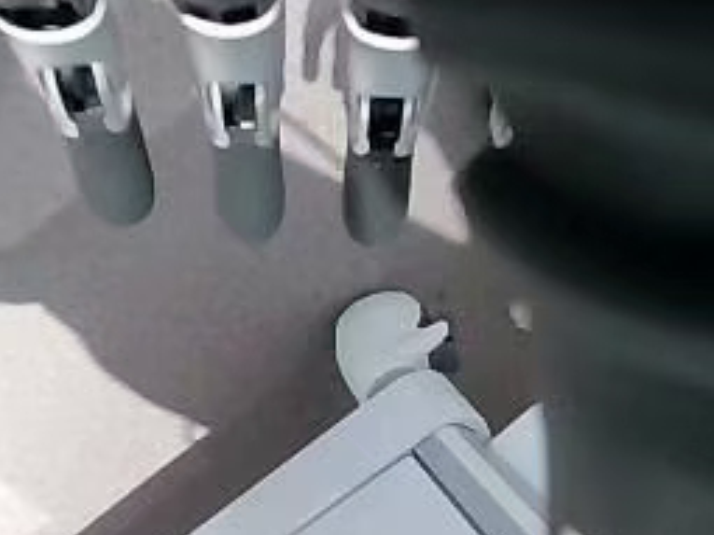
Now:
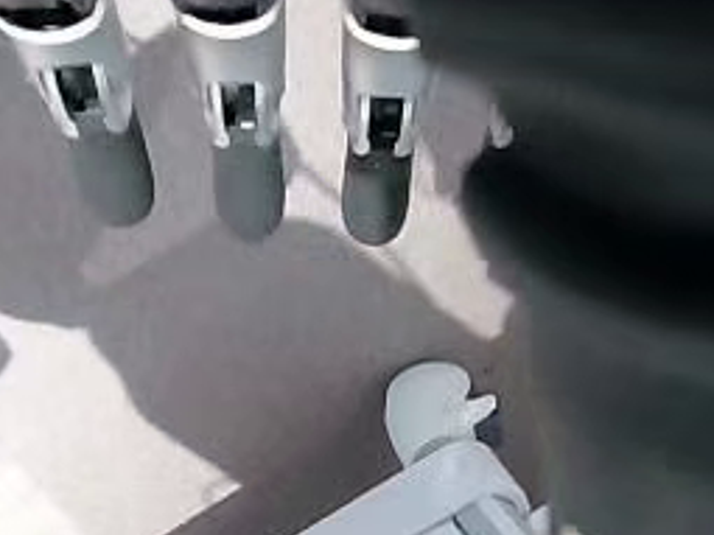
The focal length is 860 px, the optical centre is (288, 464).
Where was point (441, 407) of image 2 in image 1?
[393, 338]
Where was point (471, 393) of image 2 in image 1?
[423, 321]
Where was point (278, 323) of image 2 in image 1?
[213, 263]
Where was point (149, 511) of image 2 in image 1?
[101, 475]
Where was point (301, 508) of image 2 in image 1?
[259, 456]
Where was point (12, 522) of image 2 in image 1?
out of view
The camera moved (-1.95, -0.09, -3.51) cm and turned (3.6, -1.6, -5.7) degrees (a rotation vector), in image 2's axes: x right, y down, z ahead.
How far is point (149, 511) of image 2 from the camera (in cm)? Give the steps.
In image 1: (101, 475)
Lens distortion: small
Corrected for the turn = (101, 475) rotated by (-3.6, 1.6, 5.7) degrees = (123, 511)
Parallax in x = 123 - 149 = -26 px
Pixels from centre = 123 - 288 = -165 px
Depth = (focal length × move right - pixels from centre × move ahead) / parallax = (860 × (-1.95) - (-165) × (-3.51)) / (-26) = (-1677 - 579.15) / (-26) = -2256.15 / (-26) = 86.8 cm
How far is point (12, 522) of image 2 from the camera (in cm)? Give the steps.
In image 1: out of view, so can't triangulate
Depth ≈ 85.0 cm
